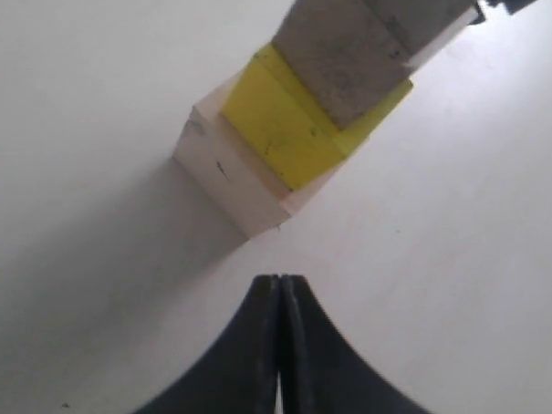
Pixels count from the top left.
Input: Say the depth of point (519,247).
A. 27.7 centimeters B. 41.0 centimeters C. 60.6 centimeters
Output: B.
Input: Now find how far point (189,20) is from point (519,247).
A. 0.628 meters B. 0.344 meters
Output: B.
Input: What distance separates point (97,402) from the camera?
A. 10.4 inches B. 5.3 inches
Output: A.
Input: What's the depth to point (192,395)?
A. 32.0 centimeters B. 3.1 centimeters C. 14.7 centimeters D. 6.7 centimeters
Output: D.
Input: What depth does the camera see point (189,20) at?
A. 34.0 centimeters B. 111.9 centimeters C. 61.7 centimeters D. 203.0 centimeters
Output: A.
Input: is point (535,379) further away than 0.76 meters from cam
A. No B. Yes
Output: A.
